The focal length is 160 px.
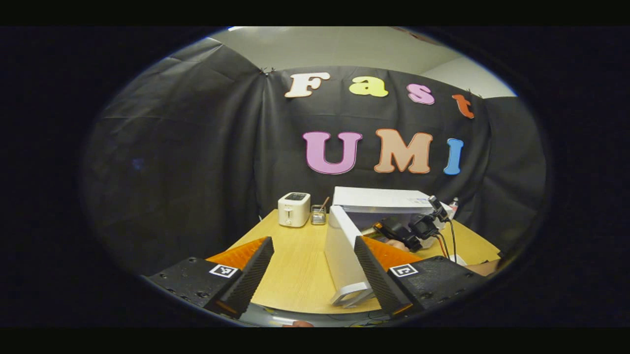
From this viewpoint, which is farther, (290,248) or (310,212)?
(310,212)

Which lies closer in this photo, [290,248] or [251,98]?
[290,248]

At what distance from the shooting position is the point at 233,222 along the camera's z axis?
753 mm

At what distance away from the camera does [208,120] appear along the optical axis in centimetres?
55.3

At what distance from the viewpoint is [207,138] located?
57.5cm

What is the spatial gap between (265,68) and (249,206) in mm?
1051

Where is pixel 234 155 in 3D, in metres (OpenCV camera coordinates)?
(-0.430, -0.147, 0.743)

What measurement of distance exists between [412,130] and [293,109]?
2.341 ft

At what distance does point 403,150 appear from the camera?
2.553 feet

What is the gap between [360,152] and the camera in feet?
2.72

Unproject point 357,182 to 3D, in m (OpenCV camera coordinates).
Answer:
(0.235, 0.013, 0.867)

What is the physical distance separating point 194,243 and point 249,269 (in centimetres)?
71.5

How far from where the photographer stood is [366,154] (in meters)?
0.83

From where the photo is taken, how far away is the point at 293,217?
0.70m

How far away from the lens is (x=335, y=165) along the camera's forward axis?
0.86m

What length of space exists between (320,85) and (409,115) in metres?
0.57

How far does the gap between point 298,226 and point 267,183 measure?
374 mm

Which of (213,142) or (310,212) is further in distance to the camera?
(310,212)

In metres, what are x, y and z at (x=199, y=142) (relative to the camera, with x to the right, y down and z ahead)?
(-0.515, -0.189, 0.533)

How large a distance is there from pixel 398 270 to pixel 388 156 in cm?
84.2

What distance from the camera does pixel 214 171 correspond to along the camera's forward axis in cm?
63.6
